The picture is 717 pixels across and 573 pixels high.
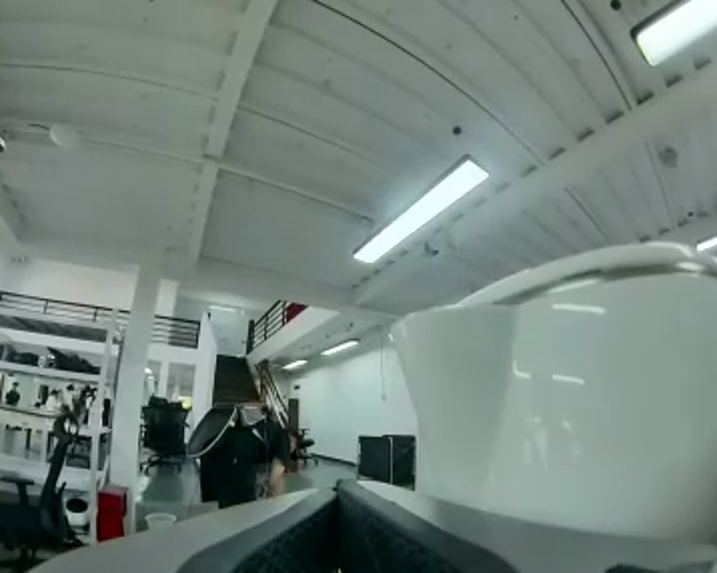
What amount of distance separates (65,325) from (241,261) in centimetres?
172.7

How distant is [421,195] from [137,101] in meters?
1.68

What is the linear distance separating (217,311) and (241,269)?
266.2cm

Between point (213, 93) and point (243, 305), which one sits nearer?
point (213, 93)

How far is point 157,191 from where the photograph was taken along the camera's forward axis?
200.5cm

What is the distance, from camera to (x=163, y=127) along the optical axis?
154.3cm

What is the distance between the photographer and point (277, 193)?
2.19 m

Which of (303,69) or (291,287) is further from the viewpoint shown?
(291,287)

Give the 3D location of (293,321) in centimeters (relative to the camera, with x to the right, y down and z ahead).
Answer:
(-103.2, 54.4, 468.4)

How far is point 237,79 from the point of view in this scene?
123.2cm

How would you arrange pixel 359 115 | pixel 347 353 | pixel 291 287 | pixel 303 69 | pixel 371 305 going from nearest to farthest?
pixel 303 69
pixel 359 115
pixel 291 287
pixel 371 305
pixel 347 353

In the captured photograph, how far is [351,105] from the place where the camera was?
1.58 m

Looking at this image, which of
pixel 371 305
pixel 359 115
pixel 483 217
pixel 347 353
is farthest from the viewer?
pixel 347 353

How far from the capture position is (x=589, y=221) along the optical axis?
2433mm

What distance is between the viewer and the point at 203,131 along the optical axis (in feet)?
5.33

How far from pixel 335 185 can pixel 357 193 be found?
0.18 meters

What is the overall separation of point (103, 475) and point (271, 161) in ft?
9.02

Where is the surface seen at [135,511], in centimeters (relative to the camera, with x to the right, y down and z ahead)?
(-193.0, 187.3, 172.0)

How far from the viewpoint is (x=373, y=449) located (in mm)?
3687

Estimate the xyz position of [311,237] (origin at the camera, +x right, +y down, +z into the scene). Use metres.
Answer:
(-0.416, -0.447, 2.707)

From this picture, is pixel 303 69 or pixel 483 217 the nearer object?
pixel 303 69

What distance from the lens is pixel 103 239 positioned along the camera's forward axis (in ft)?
7.77

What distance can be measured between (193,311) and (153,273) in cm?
328.9
